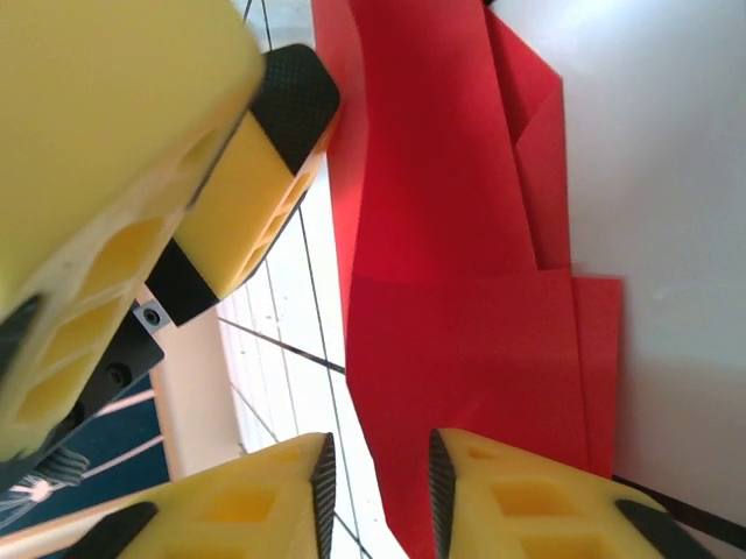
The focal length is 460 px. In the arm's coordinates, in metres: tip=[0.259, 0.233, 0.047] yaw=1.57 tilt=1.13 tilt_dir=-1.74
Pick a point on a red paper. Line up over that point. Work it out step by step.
Red paper: pixel (444, 355)
Where the gripper would land: (502, 414)
Error right in the image ~ -0.017 m
Error up in the image ~ 0.009 m
Image right, in the arm's axes = (cos(yaw), sin(yaw)) = (cos(1.57), sin(1.57)) = (0.001, 1.000)
Image up, in the arm's axes = (-sin(yaw), cos(yaw)) = (-1.000, 0.001)
Move = error right * image right + error up * image up = -0.017 * (0.001, 1.000) + 0.009 * (-1.000, 0.001) = (-0.009, -0.017) m
Target = tip + move = (0.259, 0.233) + (-0.009, -0.017) = (0.250, 0.216) m
Length of the move = sqrt((-0.009)**2 + (-0.017)**2) = 0.019 m
Lined up to begin with (within 0.02 m)? 0.019 < 0.02, so yes
